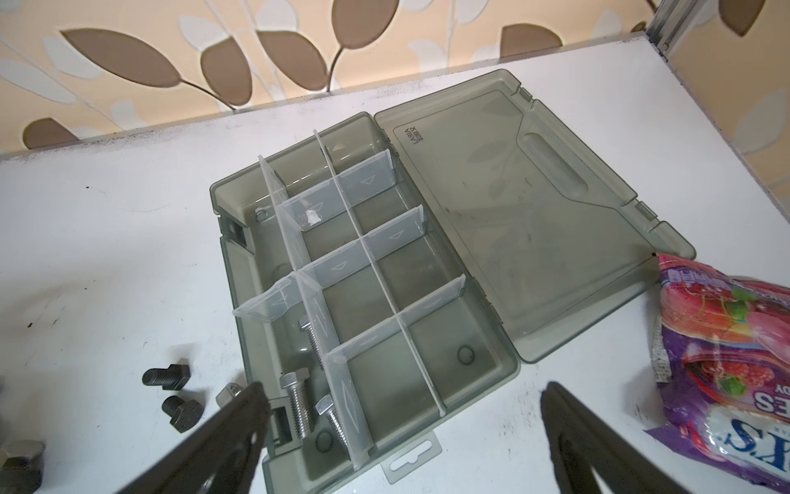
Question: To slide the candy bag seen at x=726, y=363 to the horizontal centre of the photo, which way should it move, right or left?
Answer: Left

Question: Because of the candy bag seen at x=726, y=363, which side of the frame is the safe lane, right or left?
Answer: Left

